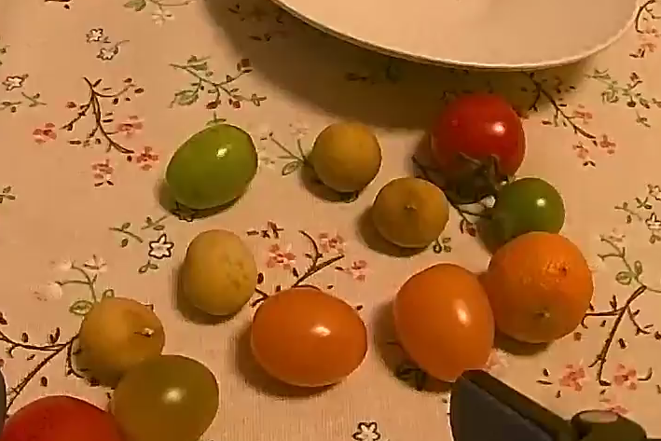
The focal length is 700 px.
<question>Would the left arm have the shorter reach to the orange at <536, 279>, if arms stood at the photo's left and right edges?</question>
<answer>no</answer>
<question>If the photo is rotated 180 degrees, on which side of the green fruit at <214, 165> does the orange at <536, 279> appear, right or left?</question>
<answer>left</answer>
